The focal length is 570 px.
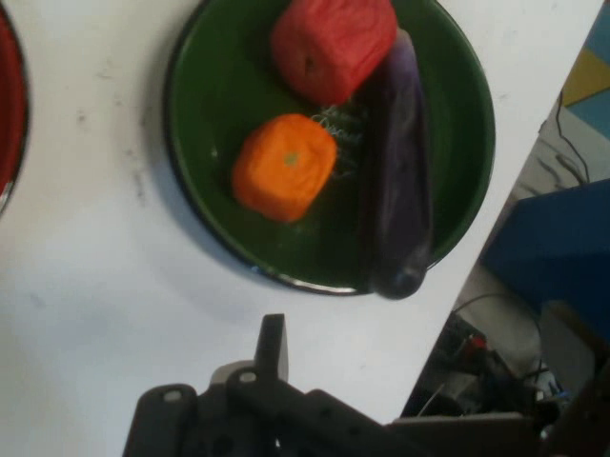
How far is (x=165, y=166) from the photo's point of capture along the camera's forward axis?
36.5cm

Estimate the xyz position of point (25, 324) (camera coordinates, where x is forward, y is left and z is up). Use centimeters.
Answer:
(33.0, 15.9, -5.5)

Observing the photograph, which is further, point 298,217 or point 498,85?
point 498,85

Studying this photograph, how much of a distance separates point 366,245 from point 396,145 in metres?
0.068

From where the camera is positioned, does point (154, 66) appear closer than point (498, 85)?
Yes

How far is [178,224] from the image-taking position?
36.4 centimetres

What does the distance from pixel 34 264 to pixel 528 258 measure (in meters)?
0.792

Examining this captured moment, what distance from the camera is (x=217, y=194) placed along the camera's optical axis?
0.360 metres

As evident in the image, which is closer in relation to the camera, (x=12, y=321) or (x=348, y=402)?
(x=12, y=321)

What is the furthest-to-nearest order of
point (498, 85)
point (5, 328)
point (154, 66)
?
point (498, 85) > point (154, 66) > point (5, 328)

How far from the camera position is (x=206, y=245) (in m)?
0.368

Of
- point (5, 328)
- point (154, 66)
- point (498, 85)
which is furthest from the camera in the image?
point (498, 85)

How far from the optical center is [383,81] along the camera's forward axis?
391 mm

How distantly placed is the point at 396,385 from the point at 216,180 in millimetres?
186

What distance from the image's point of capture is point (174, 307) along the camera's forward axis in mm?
358

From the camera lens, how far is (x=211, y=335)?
363mm

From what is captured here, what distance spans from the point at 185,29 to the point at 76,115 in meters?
0.084

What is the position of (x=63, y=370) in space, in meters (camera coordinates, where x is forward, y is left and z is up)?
(0.334, 0.139, -0.082)

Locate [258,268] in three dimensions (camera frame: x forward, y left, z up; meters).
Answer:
(0.351, 0.029, -0.025)

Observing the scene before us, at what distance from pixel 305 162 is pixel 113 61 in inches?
5.40

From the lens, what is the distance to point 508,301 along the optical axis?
3.549 ft

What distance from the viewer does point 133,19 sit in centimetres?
36.8

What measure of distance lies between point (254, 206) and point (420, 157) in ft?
0.371
